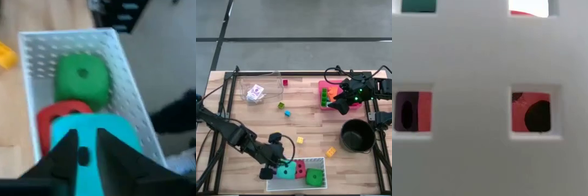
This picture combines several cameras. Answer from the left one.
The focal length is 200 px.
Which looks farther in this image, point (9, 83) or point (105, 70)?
point (9, 83)

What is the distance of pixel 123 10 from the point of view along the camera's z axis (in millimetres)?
640

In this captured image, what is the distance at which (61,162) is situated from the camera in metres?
0.066

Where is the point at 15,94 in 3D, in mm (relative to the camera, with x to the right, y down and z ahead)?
(-151, -7, 343)

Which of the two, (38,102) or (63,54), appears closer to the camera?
(63,54)

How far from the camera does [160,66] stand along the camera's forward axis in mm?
1630

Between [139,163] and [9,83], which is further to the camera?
[9,83]

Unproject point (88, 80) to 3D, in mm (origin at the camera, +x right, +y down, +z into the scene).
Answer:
(-15, -26, 302)

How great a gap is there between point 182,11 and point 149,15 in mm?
402

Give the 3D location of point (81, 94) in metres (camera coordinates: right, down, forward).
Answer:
(-0.024, -0.005, 0.287)

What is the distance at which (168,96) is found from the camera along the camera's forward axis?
4.970 feet

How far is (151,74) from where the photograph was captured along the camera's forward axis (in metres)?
1.565

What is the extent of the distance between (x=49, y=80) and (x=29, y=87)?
0.143 meters

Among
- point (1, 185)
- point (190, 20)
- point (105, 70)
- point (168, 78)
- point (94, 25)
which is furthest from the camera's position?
point (190, 20)

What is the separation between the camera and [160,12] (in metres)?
1.960

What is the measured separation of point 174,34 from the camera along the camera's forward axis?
1.860 meters

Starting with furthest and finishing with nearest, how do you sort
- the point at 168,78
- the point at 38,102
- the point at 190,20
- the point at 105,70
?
the point at 190,20
the point at 168,78
the point at 38,102
the point at 105,70

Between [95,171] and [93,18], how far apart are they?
0.413 m

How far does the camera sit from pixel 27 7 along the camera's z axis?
0.446m

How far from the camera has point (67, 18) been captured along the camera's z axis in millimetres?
464

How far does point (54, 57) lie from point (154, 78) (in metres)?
1.337

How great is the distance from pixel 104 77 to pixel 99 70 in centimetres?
1.4

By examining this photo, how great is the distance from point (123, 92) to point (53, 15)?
11.16 inches
